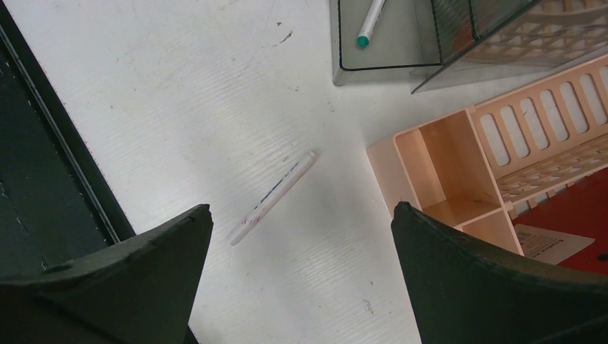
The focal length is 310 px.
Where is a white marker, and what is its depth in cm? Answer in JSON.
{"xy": [302, 165], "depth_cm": 31.5}
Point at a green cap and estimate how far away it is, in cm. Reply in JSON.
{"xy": [361, 39], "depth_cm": 30.9}
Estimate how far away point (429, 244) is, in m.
0.107
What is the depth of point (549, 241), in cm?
25.8
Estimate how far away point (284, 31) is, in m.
0.322
